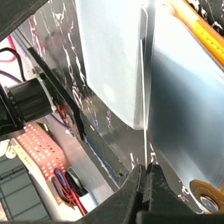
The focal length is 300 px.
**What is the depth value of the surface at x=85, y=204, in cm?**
Approx. 74.3 cm.

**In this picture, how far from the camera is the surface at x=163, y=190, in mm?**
Approx. 100 mm.

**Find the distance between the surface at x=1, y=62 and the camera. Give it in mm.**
Approx. 611 mm.

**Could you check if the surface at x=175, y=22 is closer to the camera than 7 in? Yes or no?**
Yes.

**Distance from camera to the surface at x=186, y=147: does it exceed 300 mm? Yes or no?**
No.

